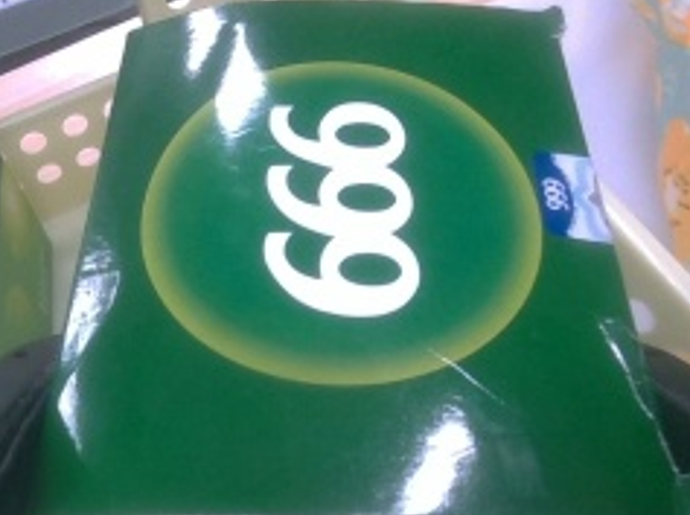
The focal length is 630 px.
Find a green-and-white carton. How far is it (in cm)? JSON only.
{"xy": [356, 417], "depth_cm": 6.7}
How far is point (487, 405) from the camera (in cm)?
6.7
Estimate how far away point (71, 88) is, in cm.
20.7
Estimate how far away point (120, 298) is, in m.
0.075
